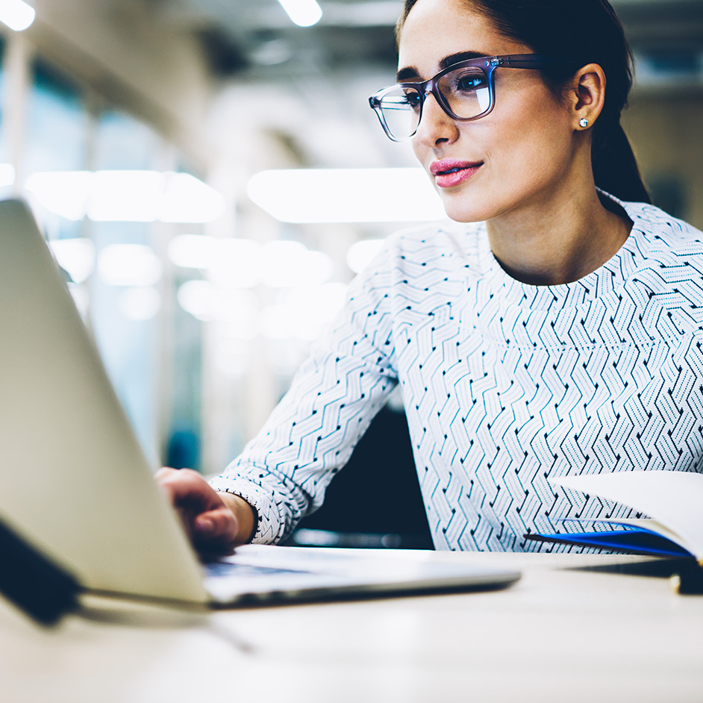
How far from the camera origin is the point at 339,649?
0.42 m

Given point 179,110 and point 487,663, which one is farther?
point 179,110

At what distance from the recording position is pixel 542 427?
3.36 feet

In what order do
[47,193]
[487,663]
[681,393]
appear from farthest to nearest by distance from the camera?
1. [47,193]
2. [681,393]
3. [487,663]

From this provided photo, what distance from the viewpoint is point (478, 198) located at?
1061mm

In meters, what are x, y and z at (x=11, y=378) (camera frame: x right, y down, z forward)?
(-0.21, 0.02, 0.46)

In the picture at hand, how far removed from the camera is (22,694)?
1.12 ft

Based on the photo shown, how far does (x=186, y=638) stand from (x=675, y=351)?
32.1 inches

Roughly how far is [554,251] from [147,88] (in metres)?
5.00

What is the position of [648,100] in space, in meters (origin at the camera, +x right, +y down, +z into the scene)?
(3.00, -2.53, 7.65)

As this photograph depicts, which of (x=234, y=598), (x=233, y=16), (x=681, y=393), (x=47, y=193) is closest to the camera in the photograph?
(x=234, y=598)

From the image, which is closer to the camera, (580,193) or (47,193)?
(580,193)

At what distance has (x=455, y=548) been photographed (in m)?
1.12

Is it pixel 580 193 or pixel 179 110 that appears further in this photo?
pixel 179 110

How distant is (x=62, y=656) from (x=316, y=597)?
18 centimetres

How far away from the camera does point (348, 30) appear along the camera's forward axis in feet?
18.3

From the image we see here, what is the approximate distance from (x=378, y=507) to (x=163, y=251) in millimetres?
5081

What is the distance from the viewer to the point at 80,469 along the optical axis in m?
0.46

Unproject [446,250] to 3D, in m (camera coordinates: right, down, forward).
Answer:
(0.16, -0.17, 1.26)

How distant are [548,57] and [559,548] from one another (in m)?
0.69

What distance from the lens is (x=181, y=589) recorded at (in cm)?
49

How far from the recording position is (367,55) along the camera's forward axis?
6001 mm

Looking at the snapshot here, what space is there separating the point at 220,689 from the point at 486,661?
138 mm
